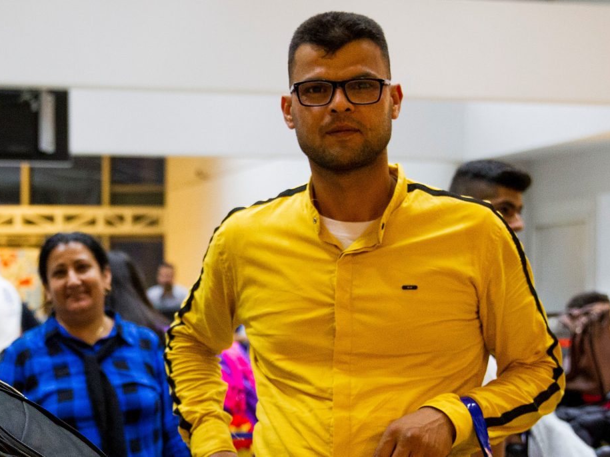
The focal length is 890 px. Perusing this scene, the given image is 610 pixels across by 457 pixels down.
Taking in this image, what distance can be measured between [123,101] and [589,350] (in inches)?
216

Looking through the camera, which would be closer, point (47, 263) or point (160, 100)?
point (47, 263)

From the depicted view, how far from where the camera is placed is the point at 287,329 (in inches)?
65.3

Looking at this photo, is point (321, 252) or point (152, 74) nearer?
point (321, 252)

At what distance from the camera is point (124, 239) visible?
17232mm

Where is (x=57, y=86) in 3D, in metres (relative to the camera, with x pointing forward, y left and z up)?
(5.87, 1.63, 0.94)

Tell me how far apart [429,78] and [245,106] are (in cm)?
317

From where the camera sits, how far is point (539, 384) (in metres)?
1.62

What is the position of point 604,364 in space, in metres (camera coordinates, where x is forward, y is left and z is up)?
(4.88, -1.62, -0.74)

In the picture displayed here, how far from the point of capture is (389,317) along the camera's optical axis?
1585 millimetres

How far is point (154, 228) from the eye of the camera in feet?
56.8

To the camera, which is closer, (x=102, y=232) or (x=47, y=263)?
(x=47, y=263)

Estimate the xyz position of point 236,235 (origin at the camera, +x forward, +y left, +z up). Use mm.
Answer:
(1775, 136, -14)

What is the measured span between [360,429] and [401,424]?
0.35 ft

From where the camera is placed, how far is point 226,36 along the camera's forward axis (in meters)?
6.01

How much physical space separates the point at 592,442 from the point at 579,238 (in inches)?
199

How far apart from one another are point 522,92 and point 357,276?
515 cm

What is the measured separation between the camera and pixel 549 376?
5.36ft

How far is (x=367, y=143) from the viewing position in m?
1.55

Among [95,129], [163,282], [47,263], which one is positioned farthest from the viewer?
[163,282]

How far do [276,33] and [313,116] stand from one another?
4.63 metres

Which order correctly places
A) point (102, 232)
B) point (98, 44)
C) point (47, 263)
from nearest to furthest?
point (47, 263), point (98, 44), point (102, 232)

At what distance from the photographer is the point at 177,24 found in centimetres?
597
